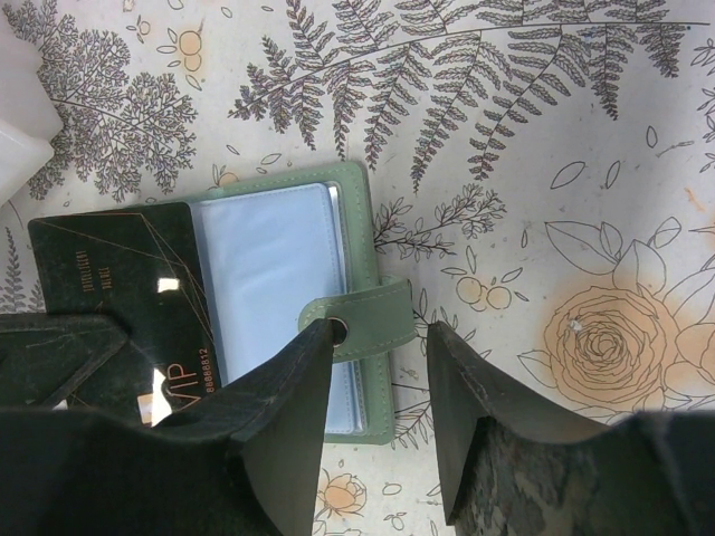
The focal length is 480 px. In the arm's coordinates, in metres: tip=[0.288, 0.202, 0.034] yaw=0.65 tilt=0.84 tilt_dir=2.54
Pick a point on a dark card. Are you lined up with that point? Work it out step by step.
Dark card: at (114, 256)
Spot straight below the gripper: (391, 325)
Offset right in the picture ≈ -0.106 m
Offset up in the picture ≈ 0.023 m
Picture right, in the arm's axes = (cos(yaw), sin(yaw)) = (cos(0.65), sin(0.65)) = (0.796, 0.605)
Picture up, in the arm's axes = (-sin(yaw), cos(yaw)) = (-0.605, 0.796)
Move = offset right * picture right + offset up * picture up = -0.106 * (0.796, 0.605) + 0.023 * (-0.605, 0.796) = (-0.098, -0.046) m
Goal = tip + move = (0.288, 0.202) + (-0.098, -0.046) = (0.190, 0.156) m
Length of the move = sqrt((-0.098)^2 + (-0.046)^2) = 0.108 m
Lined up (within 0.02 m)? 0.108 >= 0.02, so no
